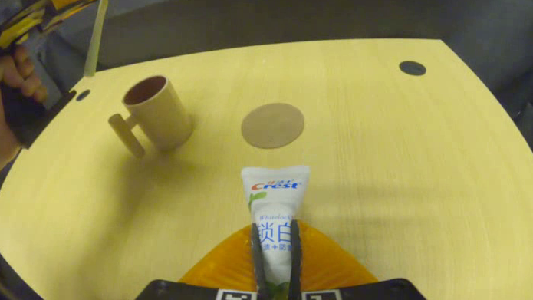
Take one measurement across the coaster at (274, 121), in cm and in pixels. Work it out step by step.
Actual size ≈ 9.1 cm
Opposite edges: (241, 125), (304, 125)
Size in the image = 304 - 241 = 63 px
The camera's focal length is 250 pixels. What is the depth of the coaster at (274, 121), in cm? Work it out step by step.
Distance from the camera = focal length · actual size / size in the image = 250 · 9.1 / 63 = 36.1 cm
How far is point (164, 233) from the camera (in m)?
0.239
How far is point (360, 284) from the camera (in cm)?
7.0
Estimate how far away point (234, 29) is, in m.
0.519
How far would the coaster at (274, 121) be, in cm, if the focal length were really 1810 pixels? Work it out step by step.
Distance from the camera = focal length · actual size / size in the image = 1810 · 9.1 / 63 = 261.4 cm
